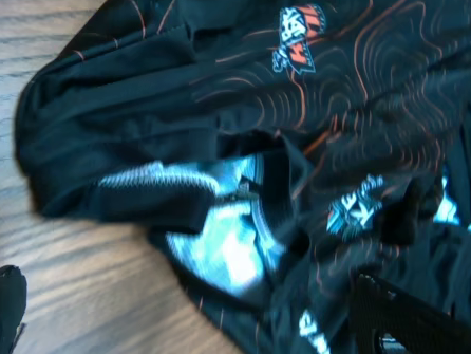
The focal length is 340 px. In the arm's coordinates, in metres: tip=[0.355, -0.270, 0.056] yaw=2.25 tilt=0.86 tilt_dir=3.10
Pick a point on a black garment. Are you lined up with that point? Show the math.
Black garment: at (194, 90)
Where the gripper would land if lowered straight down: (94, 260)
Error right in the image ≈ 0.046 m
Error up in the image ≈ 0.085 m
Image right, in the arm's axes = (cos(yaw), sin(yaw)) = (cos(2.25), sin(2.25)) = (-0.628, 0.778)
Image up, in the arm's axes = (-sin(yaw), cos(yaw)) = (-0.778, -0.628)
Move = error right · image right + error up · image up = 0.046 · (-0.628, 0.778) + 0.085 · (-0.778, -0.628) = (-0.095, -0.018) m
Target = tip + move = (0.355, -0.270) + (-0.095, -0.018) = (0.260, -0.288) m
Length of the move = √((-0.095)² + (-0.018)²) = 0.097 m
Lined up (within 0.02 m)? 0.097 ≥ 0.02, so no
